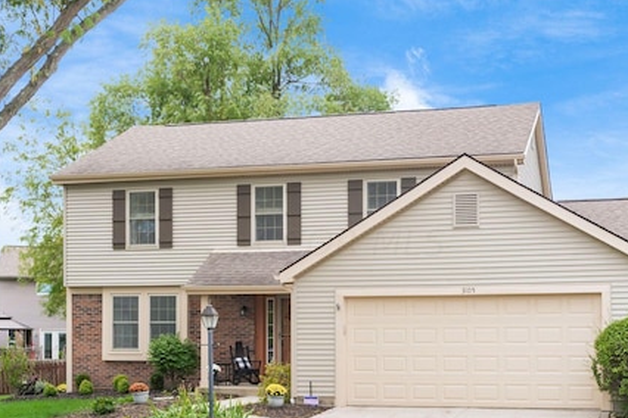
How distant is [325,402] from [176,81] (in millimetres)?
22691

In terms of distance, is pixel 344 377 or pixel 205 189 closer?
pixel 344 377

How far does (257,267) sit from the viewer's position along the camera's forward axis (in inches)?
926

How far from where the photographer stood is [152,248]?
25.5 metres

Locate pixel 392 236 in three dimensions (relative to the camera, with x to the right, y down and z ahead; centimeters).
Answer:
(149, 52, 1917)

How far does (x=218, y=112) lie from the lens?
39.4 metres

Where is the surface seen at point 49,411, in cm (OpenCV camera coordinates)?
(-527, 404, 2033)

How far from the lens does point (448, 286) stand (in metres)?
18.7

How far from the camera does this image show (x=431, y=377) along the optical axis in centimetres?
1870

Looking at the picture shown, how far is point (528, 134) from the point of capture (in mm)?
23782

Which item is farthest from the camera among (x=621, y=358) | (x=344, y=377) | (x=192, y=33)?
(x=192, y=33)

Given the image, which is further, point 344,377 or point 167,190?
point 167,190

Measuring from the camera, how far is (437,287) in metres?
18.7

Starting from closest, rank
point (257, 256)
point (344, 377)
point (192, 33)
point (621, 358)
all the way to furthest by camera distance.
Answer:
point (621, 358), point (344, 377), point (257, 256), point (192, 33)

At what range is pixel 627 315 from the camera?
692 inches

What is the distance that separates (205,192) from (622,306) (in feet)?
36.9

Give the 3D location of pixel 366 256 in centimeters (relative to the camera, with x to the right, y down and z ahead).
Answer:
(99, 91, 1925)

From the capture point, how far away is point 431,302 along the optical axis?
743 inches

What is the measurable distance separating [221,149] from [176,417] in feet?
36.3

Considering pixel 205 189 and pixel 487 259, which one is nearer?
pixel 487 259

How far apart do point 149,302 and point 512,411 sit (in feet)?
35.7

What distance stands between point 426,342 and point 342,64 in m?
25.5

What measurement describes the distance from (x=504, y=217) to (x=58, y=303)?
24936 mm
